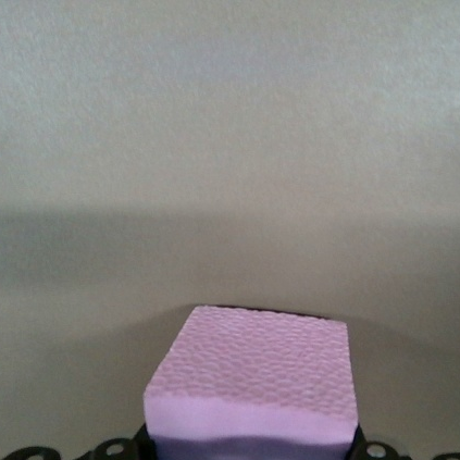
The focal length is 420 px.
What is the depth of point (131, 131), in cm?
15.8
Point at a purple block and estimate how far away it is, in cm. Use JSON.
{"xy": [252, 412], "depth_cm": 11.0}
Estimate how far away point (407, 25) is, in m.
0.150
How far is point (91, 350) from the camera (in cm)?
17.9
